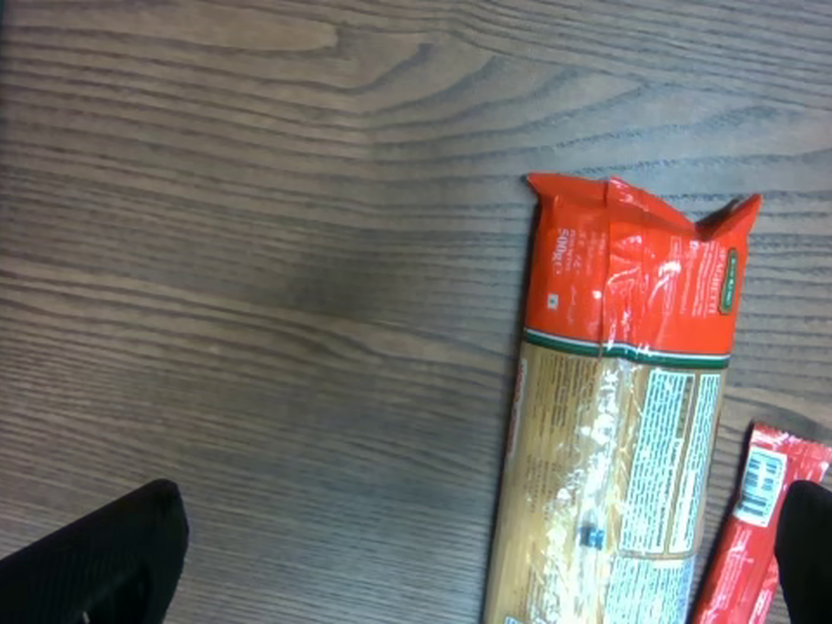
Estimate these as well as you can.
**Question:** how far sideways is the red stick sachet from the tool tip
(in meters) A rough figure will do. Format: JSON Use signs: + is right.
**Answer:** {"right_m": 0.14}

**Question:** Estimate the distance from the camera to the red stick sachet. (in meters) A rough figure will do. Format: JSON
**Answer:** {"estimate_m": 0.24}

